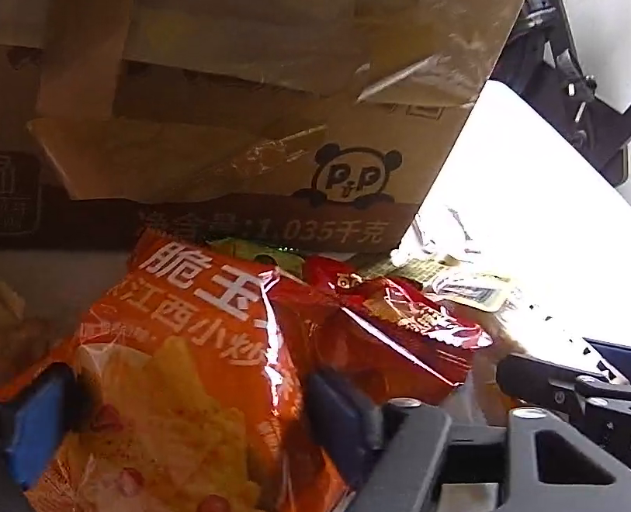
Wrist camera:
- What distance is pixel (282, 434) from the camera at?
- 4.6 in
- Using depth, how far is pixel (213, 102) from pixel (191, 185)?
- 1.7 in
- Measure how far pixel (299, 423) and pixel (9, 69) are from each other.
- 5.7 in
